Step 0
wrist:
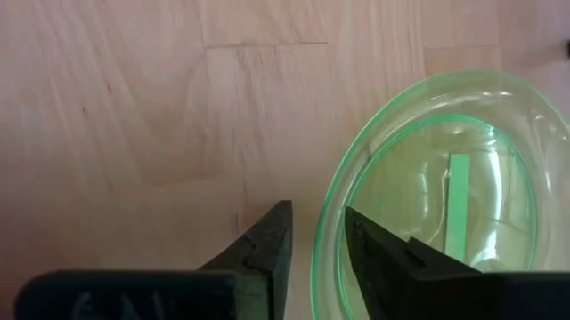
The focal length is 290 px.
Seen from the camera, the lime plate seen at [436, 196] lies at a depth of 130 mm.
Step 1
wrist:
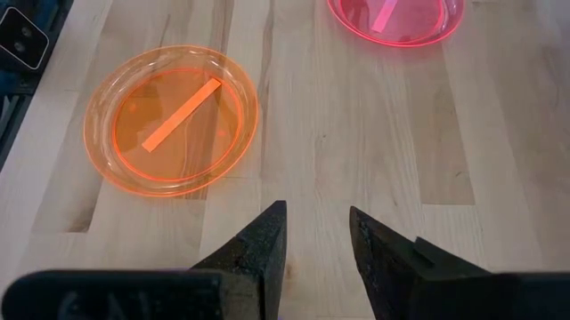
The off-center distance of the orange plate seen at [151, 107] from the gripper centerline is 142 mm to the left.
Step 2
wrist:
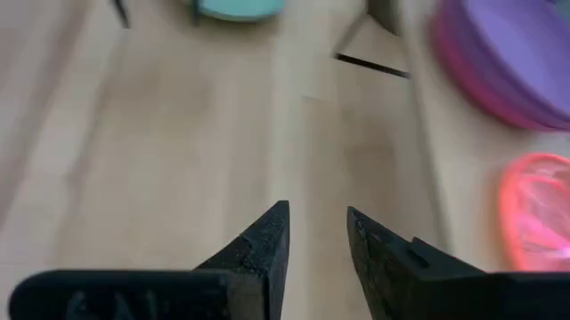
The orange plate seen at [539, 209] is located 227 mm from the end effector's fingertips.
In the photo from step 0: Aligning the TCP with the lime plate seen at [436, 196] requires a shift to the right.
